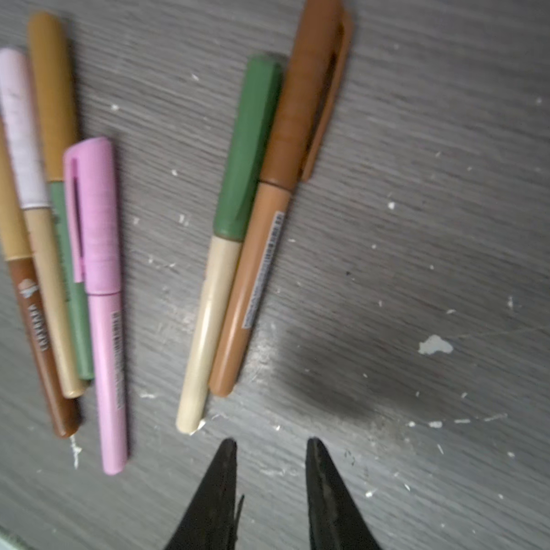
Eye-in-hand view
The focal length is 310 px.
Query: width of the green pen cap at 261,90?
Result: roughly 0.5 in
